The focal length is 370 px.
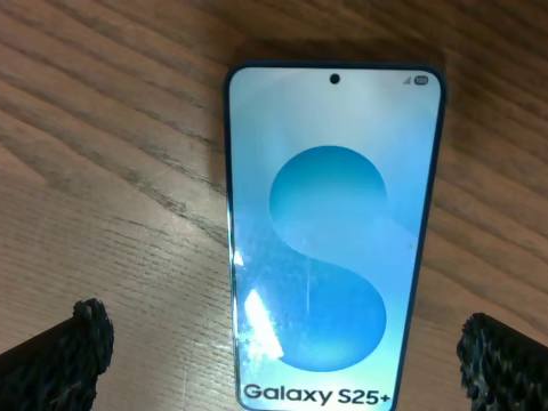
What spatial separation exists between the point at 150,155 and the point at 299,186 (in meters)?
0.059

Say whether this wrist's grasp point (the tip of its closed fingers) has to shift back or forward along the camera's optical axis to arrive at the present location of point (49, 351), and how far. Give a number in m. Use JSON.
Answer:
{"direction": "back", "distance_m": 0.017}

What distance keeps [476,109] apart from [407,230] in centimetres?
5.0

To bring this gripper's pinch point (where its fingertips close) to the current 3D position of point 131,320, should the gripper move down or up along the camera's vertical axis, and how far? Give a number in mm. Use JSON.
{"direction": "down", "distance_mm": 18}

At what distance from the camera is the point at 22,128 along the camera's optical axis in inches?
5.59

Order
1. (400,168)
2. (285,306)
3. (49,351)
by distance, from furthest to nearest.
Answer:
(285,306)
(400,168)
(49,351)

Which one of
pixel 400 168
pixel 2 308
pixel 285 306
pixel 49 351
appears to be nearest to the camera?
pixel 49 351

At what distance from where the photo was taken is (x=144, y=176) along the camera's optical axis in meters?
0.146

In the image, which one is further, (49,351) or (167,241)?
(167,241)

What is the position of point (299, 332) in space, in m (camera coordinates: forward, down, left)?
(0.156, 0.054, -0.011)

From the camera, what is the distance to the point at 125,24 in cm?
12.7

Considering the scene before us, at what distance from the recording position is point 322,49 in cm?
12.7

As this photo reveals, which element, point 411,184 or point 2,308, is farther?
point 2,308

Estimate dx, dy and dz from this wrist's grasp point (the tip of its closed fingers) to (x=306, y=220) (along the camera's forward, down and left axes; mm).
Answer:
(42, -28, -10)

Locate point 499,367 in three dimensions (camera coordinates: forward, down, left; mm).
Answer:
(79, 36, -50)

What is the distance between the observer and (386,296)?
147 millimetres

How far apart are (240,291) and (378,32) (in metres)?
0.109

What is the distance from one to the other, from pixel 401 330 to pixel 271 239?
0.221 ft

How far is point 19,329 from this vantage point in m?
0.176

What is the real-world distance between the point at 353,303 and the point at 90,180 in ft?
0.378

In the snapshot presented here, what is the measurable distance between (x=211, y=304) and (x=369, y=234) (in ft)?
0.251

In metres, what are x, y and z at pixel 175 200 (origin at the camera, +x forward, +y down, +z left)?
(0.148, -0.002, 0.039)

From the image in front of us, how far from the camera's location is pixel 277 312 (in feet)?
0.503

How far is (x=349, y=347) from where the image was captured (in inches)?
6.17

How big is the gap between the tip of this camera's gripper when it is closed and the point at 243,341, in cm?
7.1

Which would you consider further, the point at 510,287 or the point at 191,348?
the point at 191,348

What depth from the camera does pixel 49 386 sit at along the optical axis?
0.262 feet
